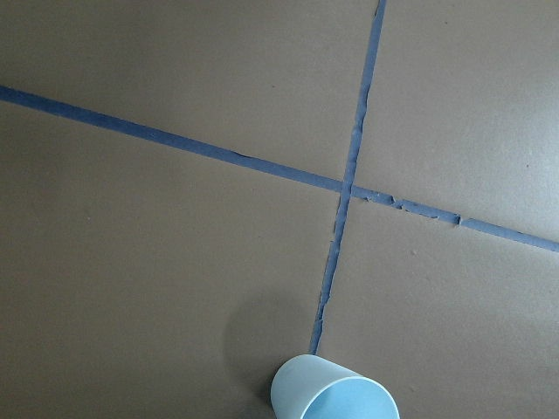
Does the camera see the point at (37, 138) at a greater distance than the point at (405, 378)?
No.
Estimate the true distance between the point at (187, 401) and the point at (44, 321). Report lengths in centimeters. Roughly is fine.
12
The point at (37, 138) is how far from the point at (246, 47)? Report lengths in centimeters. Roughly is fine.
17
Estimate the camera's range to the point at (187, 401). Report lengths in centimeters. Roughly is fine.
31
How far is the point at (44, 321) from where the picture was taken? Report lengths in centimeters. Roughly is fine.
28
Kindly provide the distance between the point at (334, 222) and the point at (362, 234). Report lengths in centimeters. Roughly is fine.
3
